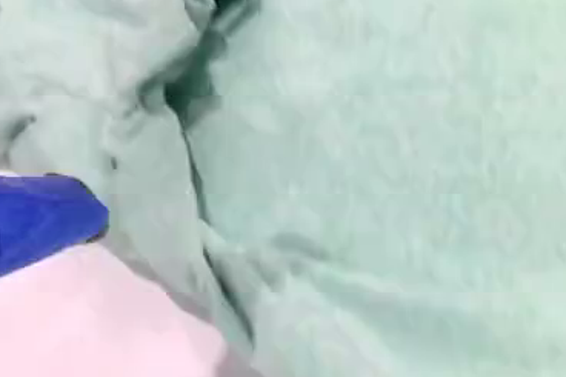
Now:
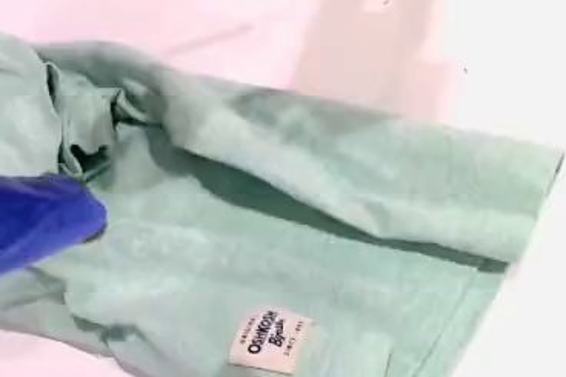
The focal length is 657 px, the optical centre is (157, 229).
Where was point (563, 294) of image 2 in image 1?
out of view
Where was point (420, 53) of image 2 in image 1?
out of view
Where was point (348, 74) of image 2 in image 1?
out of view
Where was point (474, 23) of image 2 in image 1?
out of view
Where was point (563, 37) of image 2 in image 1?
out of view
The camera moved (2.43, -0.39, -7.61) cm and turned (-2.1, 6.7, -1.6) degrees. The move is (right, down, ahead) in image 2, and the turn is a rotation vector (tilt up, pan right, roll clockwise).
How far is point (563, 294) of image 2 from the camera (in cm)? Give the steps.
Match in image 1: out of view, so can't triangulate
Depth ≈ 17.2 cm
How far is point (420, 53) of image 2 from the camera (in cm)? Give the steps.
Match in image 1: out of view, so can't triangulate
Depth ≈ 20.7 cm
